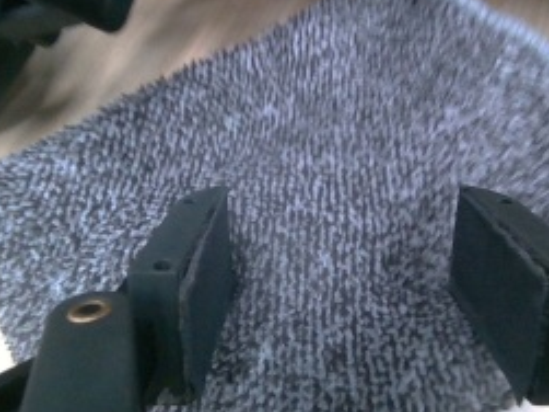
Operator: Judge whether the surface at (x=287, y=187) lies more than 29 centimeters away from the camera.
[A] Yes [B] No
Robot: [B]
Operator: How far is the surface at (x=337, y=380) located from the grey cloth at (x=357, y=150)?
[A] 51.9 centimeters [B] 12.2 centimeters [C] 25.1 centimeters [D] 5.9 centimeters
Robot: [D]
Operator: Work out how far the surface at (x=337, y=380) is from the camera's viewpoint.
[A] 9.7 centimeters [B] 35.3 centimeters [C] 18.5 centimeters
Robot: [A]
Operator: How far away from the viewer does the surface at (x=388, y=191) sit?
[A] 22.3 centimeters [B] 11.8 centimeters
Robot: [B]
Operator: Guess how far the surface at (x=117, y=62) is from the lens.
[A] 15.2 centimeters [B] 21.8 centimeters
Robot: [A]
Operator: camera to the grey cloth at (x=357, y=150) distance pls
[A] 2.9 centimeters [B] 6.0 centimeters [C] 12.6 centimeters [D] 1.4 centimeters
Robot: [C]
